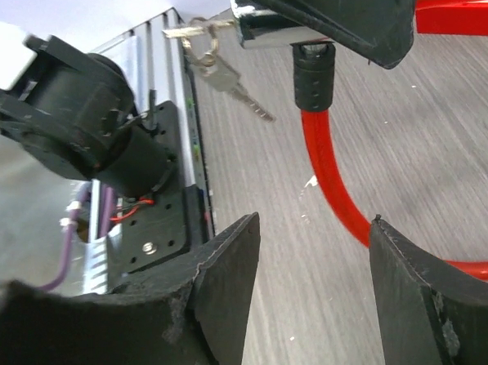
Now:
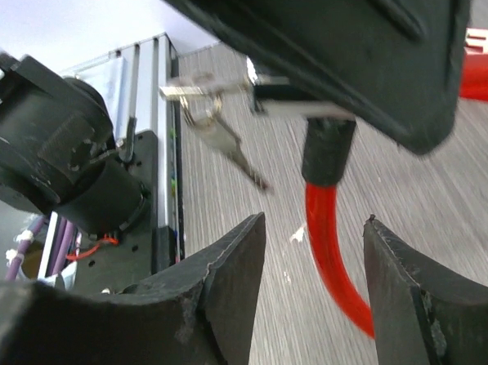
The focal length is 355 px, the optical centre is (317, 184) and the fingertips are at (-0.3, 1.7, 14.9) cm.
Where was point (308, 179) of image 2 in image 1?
[301, 106]
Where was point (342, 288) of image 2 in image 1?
[354, 223]
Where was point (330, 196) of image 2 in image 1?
[324, 121]
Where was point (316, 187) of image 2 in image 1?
[310, 114]
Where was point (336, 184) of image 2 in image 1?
[328, 110]
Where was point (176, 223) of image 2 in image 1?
[203, 183]
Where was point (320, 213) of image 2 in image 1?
[318, 142]
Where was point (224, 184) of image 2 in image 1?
[241, 142]
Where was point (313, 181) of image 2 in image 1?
[306, 108]
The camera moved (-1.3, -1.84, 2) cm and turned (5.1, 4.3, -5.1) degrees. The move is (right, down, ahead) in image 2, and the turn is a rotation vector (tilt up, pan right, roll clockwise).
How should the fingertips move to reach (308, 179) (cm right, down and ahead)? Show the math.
In image 1: (301, 106)
Lens distortion: small
With the camera's turn undone = (301, 106) rotated by (-5.1, -4.3, 5.1) degrees = (280, 136)
Disparity in y = 136 - 179 = -43 px
Pixels from centre = 136 - 184 = -48 px
Depth = (focal length * move down - pixels from centre * move ahead) / disparity = (355 * (-1.84) - (-48) * 2) / (-43) = (-653.2 - (-96)) / (-43) = -557.2 / (-43) = 13.0 cm
Right of the camera = (x - centre x) * depth / focal length = (308 - 317) * 13.0 / 355 = -0.3 cm
Down from the camera = (y - centre y) * depth / focal length = (179 - 184) * 13.0 / 355 = -0.2 cm
Offset = (right, down, depth) - fingertips = (-0.3, -0.2, 13.0) - (-0.3, 1.7, 14.9) = (0.0, -1.9, -1.9) cm
Would closing now pinch that exact spot? no
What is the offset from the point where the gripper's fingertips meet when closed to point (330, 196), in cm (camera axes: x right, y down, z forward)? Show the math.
In image 1: (324, 121)
Lens distortion: small
With the camera's turn undone = (324, 121) rotated by (-5.1, -4.3, 5.1) degrees = (302, 153)
Disparity in y = 153 - 196 = -43 px
Pixels from centre = 153 - 184 = -31 px
Depth = (focal length * move down - pixels from centre * move ahead) / disparity = (355 * (-1.84) - (-31) * 2) / (-43) = (-653.2 - (-62)) / (-43) = -591.2 / (-43) = 13.7 cm
Right of the camera = (x - centre x) * depth / focal length = (330 - 317) * 13.7 / 355 = 0.5 cm
Down from the camera = (y - centre y) * depth / focal length = (196 - 184) * 13.7 / 355 = 0.5 cm
Offset = (right, down, depth) - fingertips = (0.5, 0.5, 13.7) - (-0.3, 1.7, 14.9) = (0.8, -1.2, -1.2) cm
Would closing now pinch that exact spot? maybe
